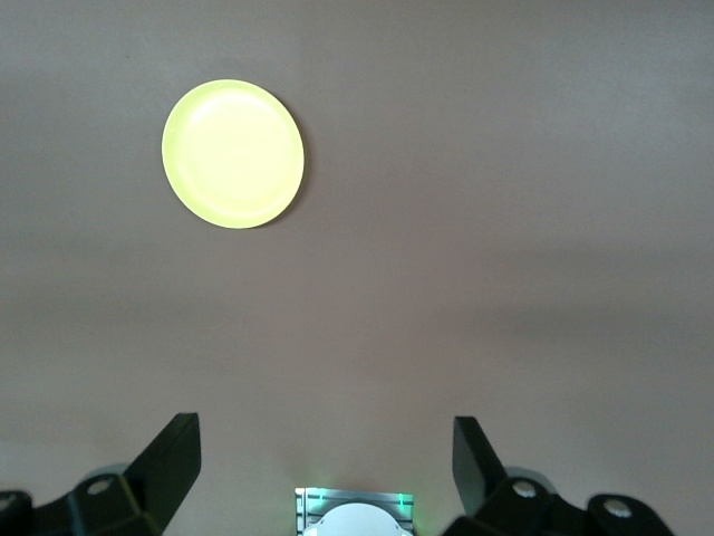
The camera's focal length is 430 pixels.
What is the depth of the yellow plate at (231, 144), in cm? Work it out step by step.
Physical size ≈ 18.4 cm
Edge pixels: (233, 80), (233, 227)
Size in the image = 227 - 80 = 147 px
Distance from the camera = focal length × physical size / size in the image = 430 × 18.4 / 147 = 53.8 cm
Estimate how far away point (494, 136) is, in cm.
54.3
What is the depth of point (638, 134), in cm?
53.2
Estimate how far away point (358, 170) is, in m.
0.56
